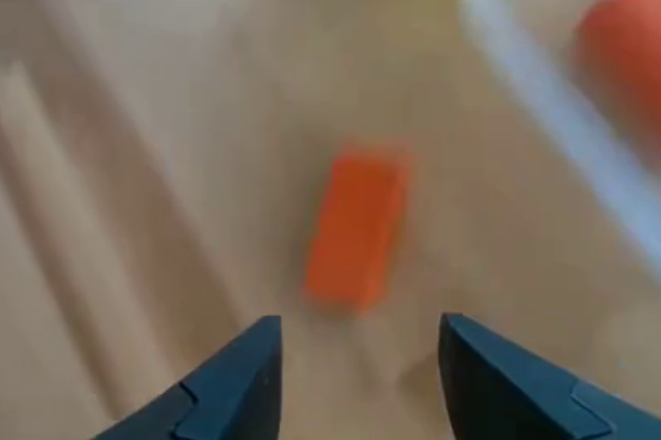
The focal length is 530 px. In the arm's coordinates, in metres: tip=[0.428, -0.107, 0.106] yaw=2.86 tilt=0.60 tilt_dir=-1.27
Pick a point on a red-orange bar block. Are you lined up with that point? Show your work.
Red-orange bar block: at (362, 205)
Going straight down, the gripper lands at: (438, 327)
Offset right in the picture: about -0.026 m
Offset up in the picture: about 0.048 m
Picture right, in the arm's axes = (cos(yaw), sin(yaw)) = (cos(2.86), sin(2.86)) = (-0.961, 0.278)
Picture up, in the arm's axes = (-sin(yaw), cos(yaw)) = (-0.278, -0.961)
Move = offset right * picture right + offset up * picture up = -0.026 * (-0.961, 0.278) + 0.048 * (-0.278, -0.961) = (0.012, -0.053) m
Goal = tip + move = (0.428, -0.107) + (0.012, -0.053) = (0.440, -0.160) m
Distance to move = sqrt(0.012^2 + (-0.053)^2) = 0.054 m
Lined up (within 0.02 m)? 0.054 >= 0.02, so no
